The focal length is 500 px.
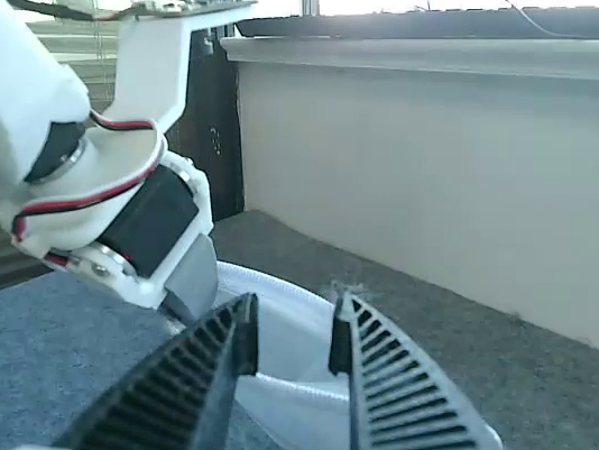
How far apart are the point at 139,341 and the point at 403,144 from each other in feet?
1.087

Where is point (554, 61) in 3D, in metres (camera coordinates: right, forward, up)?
(0.195, 0.387, 0.126)

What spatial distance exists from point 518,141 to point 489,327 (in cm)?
17.8

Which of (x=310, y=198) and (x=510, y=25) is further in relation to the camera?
(x=310, y=198)

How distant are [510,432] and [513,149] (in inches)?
9.27

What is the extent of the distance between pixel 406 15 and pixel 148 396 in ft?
1.504

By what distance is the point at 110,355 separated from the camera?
0.464 m

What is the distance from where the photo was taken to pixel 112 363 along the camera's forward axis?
45.4cm

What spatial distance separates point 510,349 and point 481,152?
18.2 centimetres

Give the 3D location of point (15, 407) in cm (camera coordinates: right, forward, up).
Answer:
(-22.5, 40.5, -14.5)

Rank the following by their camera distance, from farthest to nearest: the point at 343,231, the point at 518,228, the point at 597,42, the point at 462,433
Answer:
the point at 343,231
the point at 518,228
the point at 597,42
the point at 462,433

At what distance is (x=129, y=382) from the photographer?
0.093 meters

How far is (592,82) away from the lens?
39.2 cm

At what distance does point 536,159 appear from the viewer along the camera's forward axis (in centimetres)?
44.2

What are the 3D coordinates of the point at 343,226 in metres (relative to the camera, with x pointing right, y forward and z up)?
(0.056, 0.634, -0.001)

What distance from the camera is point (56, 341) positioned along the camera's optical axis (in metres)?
0.487

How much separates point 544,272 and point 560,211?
0.199 feet

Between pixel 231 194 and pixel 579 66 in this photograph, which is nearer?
pixel 579 66

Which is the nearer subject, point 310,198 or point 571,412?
point 571,412

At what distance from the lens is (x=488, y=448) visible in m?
0.079

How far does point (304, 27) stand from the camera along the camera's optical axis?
56.3 cm

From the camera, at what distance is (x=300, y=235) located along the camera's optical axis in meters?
0.704

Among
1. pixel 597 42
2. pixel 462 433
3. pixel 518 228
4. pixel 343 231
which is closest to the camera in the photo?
pixel 462 433
